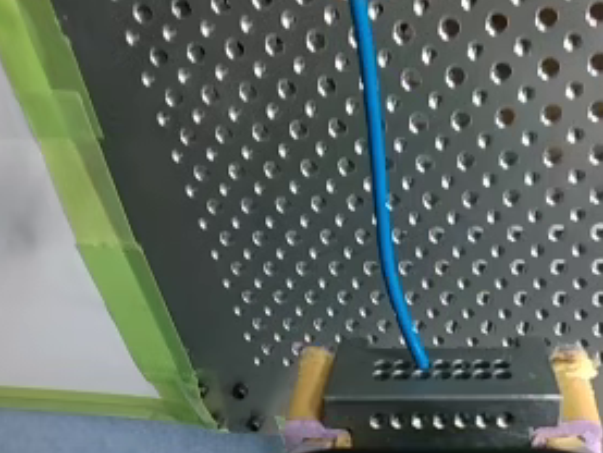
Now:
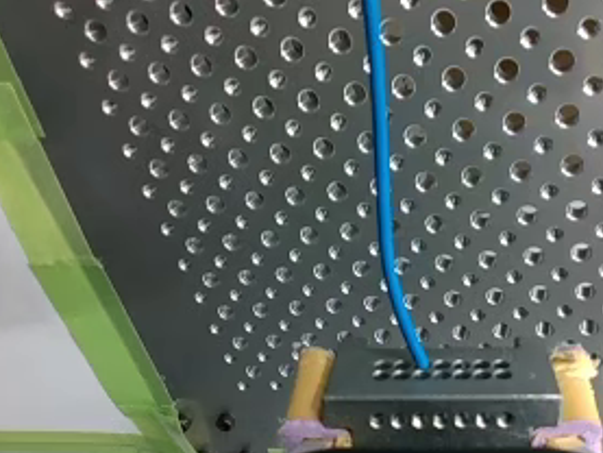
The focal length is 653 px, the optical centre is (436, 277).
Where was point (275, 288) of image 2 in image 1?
[294, 279]
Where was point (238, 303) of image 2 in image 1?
[260, 290]
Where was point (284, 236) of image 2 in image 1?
[306, 236]
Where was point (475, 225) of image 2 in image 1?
[471, 238]
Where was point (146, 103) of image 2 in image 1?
[197, 118]
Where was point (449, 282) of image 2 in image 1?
[445, 283]
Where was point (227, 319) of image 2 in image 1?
[249, 302]
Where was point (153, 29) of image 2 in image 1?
[209, 59]
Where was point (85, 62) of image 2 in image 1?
[147, 80]
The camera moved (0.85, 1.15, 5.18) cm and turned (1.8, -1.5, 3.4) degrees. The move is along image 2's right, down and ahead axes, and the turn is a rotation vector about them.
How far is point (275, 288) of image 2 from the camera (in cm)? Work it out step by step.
In image 1: (294, 279)
Lens distortion: small
Corrected for the turn = (294, 279) rotated by (-1.8, 1.5, -3.4) degrees = (313, 307)
Disparity in x = 313 - 275 = 38 px
Pixels from centre = 313 - 436 = -123 px
Depth = (focal length × move right - pixels from centre × move ahead) / disparity = (653 × 0.85 - (-123) × 5.18) / 38 = (555.05 - (-637.14)) / 38 = 1192.19 / 38 = 31.4 cm
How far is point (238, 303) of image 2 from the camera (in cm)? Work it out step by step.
In image 1: (260, 290)
Lens distortion: small
Corrected for the turn = (260, 290) rotated by (-1.8, 1.5, -3.4) degrees = (280, 320)
Disparity in x = 280 - 238 = 42 px
Pixels from centre = 280 - 436 = -156 px
Depth = (focal length × move right - pixels from centre × move ahead) / disparity = (653 × 0.85 - (-156) × 5.18) / 42 = (555.05 - (-808.08)) / 42 = 1363.13 / 42 = 32.5 cm
